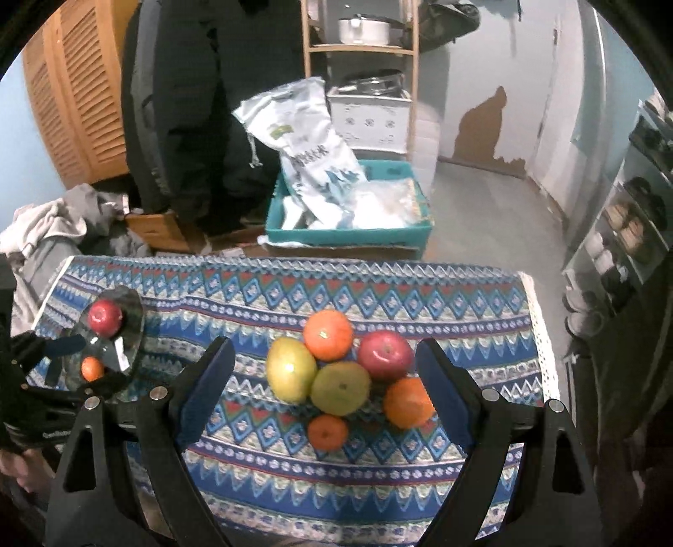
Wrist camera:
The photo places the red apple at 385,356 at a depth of 11.3 in.
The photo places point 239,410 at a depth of 11.5 in.
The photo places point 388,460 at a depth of 9.6 in.
